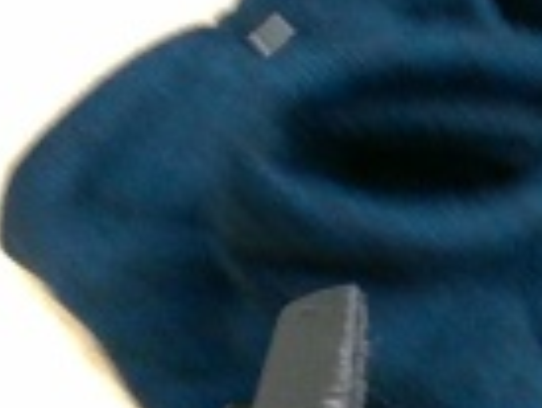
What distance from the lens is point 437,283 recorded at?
161 mm

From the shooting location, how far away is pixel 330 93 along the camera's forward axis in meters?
0.173

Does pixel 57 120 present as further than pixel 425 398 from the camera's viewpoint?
Yes

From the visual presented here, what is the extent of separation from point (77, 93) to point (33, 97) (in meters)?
0.011

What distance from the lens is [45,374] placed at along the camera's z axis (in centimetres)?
18.5

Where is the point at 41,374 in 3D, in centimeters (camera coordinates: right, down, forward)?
(-4.8, 3.6, 18.5)

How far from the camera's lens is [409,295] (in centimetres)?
16.2

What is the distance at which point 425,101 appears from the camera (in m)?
0.175

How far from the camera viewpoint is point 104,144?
0.200 m

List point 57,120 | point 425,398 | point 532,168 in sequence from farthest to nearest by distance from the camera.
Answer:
point 57,120
point 532,168
point 425,398

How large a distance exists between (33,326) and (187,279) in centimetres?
3.7

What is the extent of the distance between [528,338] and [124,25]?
0.465 feet

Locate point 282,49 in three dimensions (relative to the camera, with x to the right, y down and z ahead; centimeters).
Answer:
(0.4, -3.7, 21.8)

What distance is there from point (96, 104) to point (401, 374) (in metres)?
0.096

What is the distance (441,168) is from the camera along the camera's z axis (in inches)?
7.03

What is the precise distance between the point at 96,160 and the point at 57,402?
0.175 feet

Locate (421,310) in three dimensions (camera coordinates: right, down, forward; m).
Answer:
(0.029, 0.020, 0.161)

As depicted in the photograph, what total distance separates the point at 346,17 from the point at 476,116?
0.058 metres

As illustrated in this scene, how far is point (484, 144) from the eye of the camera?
0.575ft

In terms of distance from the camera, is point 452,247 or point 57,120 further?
point 57,120

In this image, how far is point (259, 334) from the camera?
174 millimetres

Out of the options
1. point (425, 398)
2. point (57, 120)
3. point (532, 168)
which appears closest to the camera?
point (425, 398)
